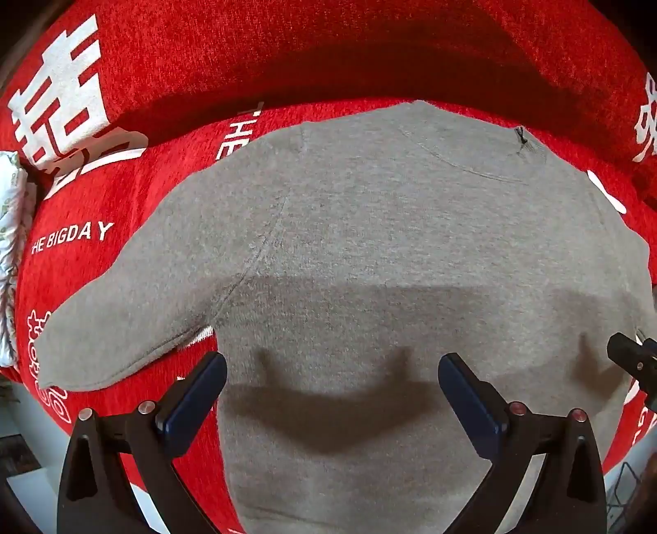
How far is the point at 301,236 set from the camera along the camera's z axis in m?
0.149

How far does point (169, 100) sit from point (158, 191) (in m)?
0.102

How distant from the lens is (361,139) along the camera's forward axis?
6.71 inches

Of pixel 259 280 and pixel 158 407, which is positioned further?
pixel 259 280

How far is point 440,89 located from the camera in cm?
17.0

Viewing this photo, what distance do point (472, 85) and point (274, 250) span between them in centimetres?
22.7

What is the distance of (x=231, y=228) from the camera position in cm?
15.4

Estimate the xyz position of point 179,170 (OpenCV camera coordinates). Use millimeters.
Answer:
(-156, -110, 209)

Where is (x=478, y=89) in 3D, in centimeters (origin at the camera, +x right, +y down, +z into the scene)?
(13.7, -17.4, 15.4)

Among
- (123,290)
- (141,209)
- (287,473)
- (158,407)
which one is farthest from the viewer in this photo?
(141,209)

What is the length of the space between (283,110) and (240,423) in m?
0.268

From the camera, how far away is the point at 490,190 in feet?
0.494

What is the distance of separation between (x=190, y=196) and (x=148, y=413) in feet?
0.538

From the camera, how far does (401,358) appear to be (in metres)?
0.129

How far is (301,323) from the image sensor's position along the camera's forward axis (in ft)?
0.445

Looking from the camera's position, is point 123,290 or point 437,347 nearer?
point 437,347

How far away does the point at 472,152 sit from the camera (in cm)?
16.3

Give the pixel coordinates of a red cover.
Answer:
[173, 54]
